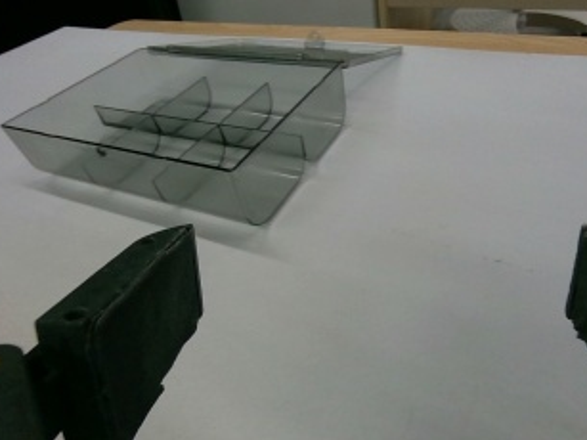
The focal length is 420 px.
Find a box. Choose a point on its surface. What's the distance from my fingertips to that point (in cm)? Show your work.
Where the fingertips would meet: at (378, 238), depth ≈ 11.2 cm
Box: at (178, 136), depth ≈ 29.8 cm
Ahead = object depth - fingertip depth = 29.8 - 11.2 = 18.6 cm
Right of the fingertips ≈ -12.9 cm
Down from the fingertips ≈ -6.2 cm
Distance = √(ahead² + right² + down²) = √(18.6² + (-12.9)² + (-6.2)²) = 23.5 cm
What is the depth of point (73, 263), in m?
0.223
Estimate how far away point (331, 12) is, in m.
1.437
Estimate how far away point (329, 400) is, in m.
0.154
